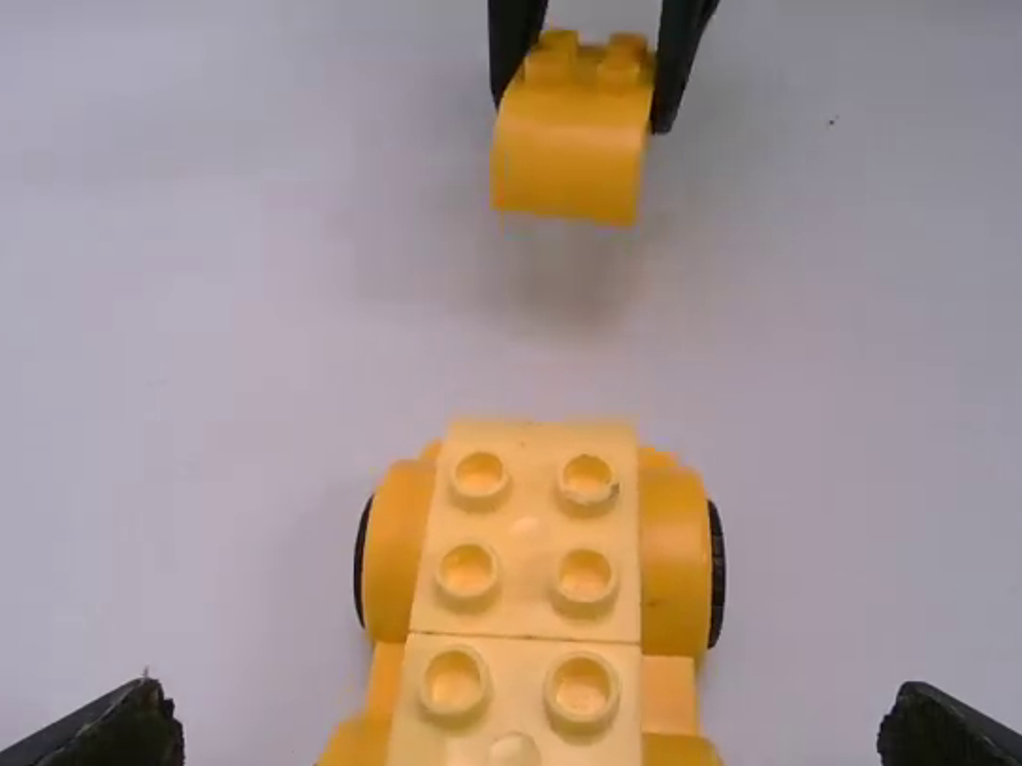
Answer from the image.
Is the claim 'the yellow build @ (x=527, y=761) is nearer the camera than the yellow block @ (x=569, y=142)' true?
yes
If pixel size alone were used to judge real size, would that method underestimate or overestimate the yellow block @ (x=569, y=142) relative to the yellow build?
underestimate
